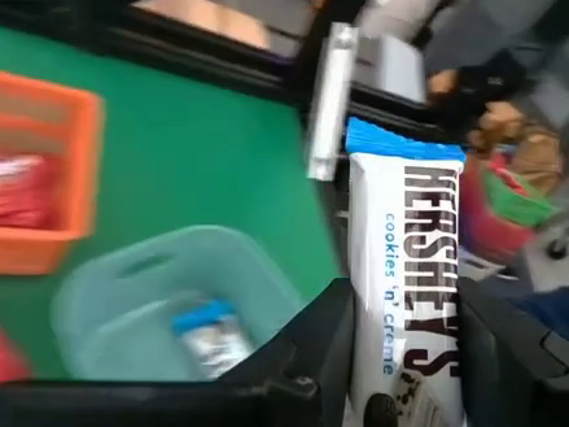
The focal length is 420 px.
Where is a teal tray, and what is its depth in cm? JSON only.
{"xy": [174, 309], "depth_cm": 26.0}
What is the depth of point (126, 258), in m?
0.209
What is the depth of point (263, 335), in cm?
26.4
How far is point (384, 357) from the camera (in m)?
0.081
